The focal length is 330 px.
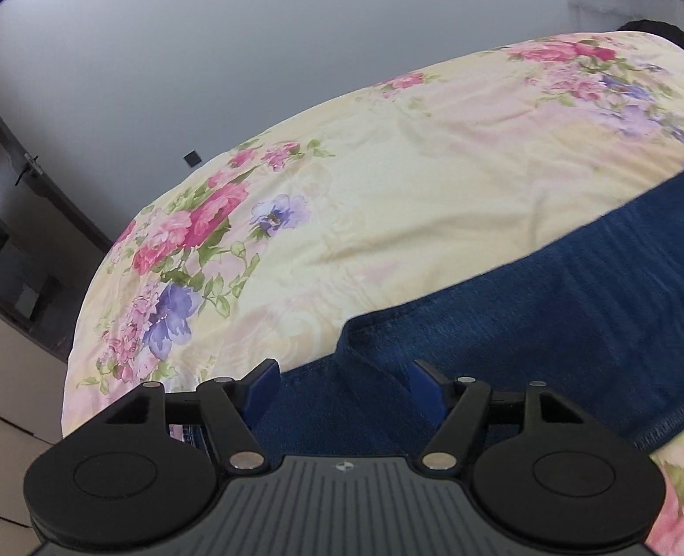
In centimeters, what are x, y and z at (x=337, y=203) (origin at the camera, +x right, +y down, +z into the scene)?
(-0.5, -8.9, 38.2)

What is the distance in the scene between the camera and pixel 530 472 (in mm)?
49

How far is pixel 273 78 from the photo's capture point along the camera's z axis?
136.1 centimetres

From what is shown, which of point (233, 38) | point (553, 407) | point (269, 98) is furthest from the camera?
point (269, 98)

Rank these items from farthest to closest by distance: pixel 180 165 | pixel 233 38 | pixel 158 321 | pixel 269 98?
pixel 180 165
pixel 269 98
pixel 233 38
pixel 158 321

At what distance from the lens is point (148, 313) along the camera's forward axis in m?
0.398

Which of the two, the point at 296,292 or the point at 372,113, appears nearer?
the point at 296,292

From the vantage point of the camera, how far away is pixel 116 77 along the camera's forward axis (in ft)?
3.727

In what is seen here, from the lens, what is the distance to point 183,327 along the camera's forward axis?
1.156 feet

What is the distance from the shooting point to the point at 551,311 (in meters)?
0.193

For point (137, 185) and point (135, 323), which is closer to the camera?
point (135, 323)

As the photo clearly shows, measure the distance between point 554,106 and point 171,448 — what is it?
53.2cm

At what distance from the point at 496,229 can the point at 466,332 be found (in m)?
0.110

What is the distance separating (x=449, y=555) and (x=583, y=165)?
0.403 metres

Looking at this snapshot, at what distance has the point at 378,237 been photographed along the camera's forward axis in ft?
1.073

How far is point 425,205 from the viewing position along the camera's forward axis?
331mm

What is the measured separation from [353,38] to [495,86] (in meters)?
1.187

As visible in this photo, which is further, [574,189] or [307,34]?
[307,34]

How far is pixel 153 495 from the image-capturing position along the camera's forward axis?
0.141ft

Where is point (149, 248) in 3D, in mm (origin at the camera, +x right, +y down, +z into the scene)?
(-344, -55, 514)

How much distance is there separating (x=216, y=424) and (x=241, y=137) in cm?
177.1

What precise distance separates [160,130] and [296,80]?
0.773 meters

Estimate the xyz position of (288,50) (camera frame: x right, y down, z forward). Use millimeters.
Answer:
(-254, -1076, 1261)
